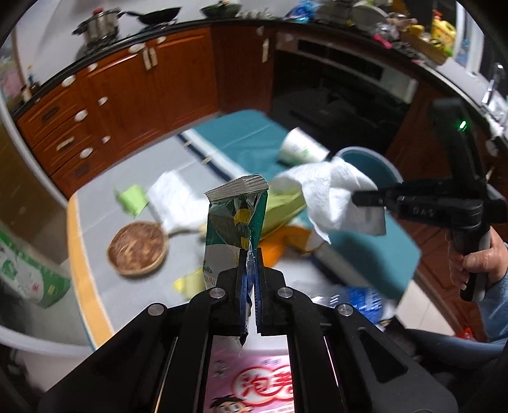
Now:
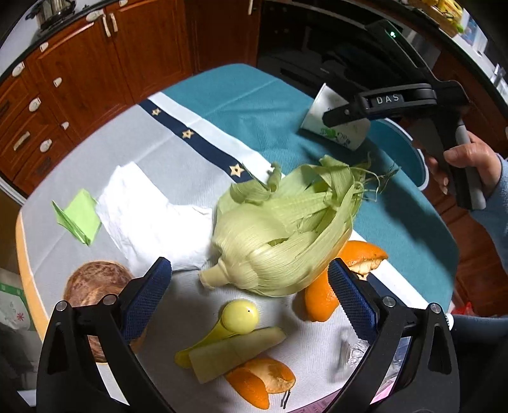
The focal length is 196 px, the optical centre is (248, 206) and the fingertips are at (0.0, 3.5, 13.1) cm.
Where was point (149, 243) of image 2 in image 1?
[179, 214]
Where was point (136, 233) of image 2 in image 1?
[172, 209]
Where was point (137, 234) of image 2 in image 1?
[173, 209]
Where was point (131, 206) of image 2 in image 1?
[171, 193]
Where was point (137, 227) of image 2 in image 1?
[173, 203]
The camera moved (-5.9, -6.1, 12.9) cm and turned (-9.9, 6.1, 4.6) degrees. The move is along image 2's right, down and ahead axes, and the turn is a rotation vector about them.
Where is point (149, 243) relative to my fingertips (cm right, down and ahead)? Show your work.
In image 1: (179, 214)
Lens distortion: too large to triangulate
Estimated depth ~ 14.0 cm
Right of the camera ~ -7.9 cm
Down from the camera ~ 3.0 cm
Offset = (right, down, depth) - fingertips = (-7.9, 3.0, 14.0) - (0.0, 3.5, 13.1) = (-7.9, -0.5, 0.9) cm
Is that point where the fingertips would close? no
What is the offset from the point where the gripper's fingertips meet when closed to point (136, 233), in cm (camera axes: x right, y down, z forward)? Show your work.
In image 1: (172, 209)
Lens distortion: too large to triangulate
Estimated depth ~ 14.0 cm
Right of the camera ~ -9.2 cm
Down from the camera ~ 2.2 cm
Offset = (right, down, depth) - fingertips = (-9.2, 2.2, 14.0) - (0.0, 3.5, 13.1) = (-9.2, -1.3, 0.9) cm
Is that point where the fingertips would close? no
